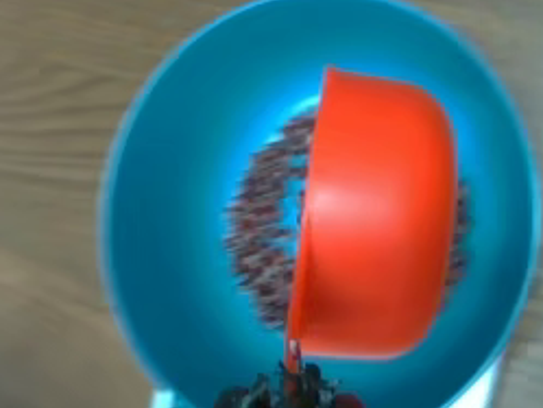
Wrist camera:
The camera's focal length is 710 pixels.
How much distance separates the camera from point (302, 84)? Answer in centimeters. Around 31.4 cm
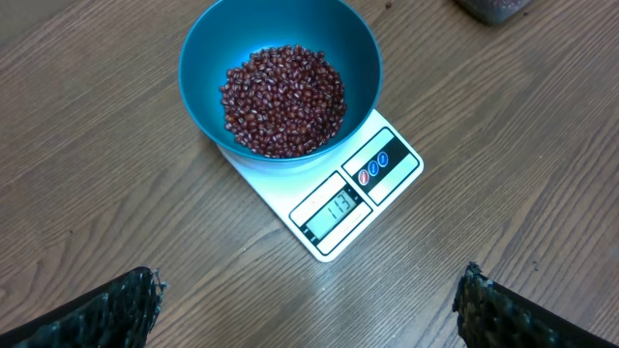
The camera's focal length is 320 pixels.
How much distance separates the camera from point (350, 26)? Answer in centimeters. Around 28.2 cm
